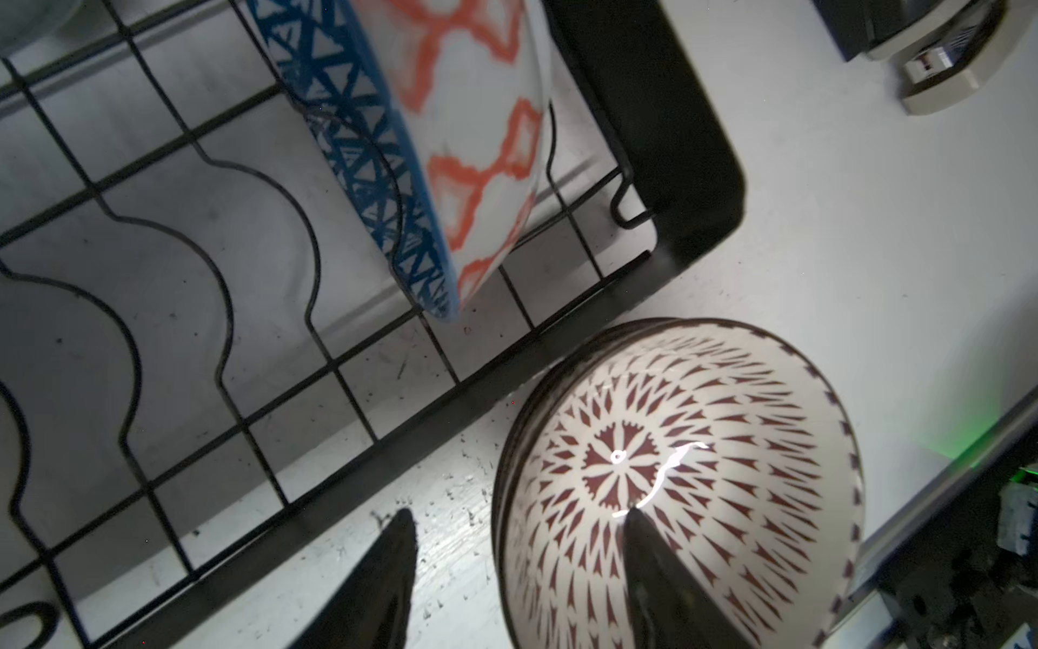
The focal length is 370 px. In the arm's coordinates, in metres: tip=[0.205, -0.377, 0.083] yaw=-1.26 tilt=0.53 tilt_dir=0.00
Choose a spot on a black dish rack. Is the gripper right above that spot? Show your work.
Black dish rack: at (629, 66)
Spot straight below the gripper: (512, 522)
Gap right in the picture ≈ 0.045 m
Gap up in the picture ≈ 0.134 m
Picture right, in the arm's axes = (cos(yaw), sin(yaw)) = (cos(-1.26), sin(-1.26)) = (0.306, -0.952)
Picture up, in the arm's axes = (-sin(yaw), cos(yaw)) = (0.952, 0.306)
Move = gap right * picture right + gap up * picture up = 0.045 * (0.306, -0.952) + 0.134 * (0.952, 0.306) = (0.141, -0.002) m
Target = tip + move = (0.205, -0.377) + (0.141, -0.002) = (0.346, -0.379) m
Length of the move = sqrt(0.141^2 + (-0.002)^2) = 0.141 m
Lined up (within 0.02 m)? 0.141 >= 0.02, so no
